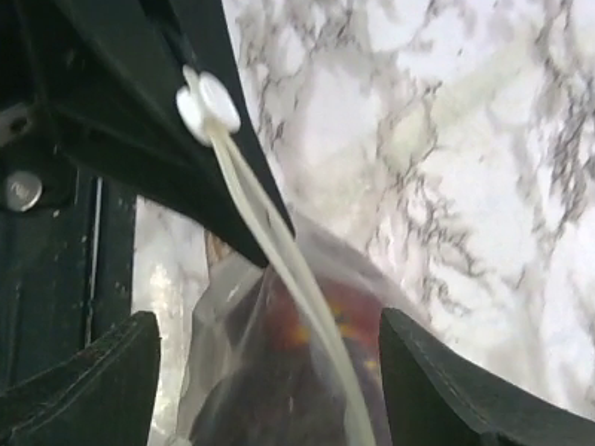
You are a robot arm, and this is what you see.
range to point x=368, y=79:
44 centimetres.
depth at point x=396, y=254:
39 centimetres.
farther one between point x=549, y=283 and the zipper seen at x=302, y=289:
Point x=549, y=283.
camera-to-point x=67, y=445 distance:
8 centimetres.
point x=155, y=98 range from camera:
15 centimetres.
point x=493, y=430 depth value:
7 centimetres.
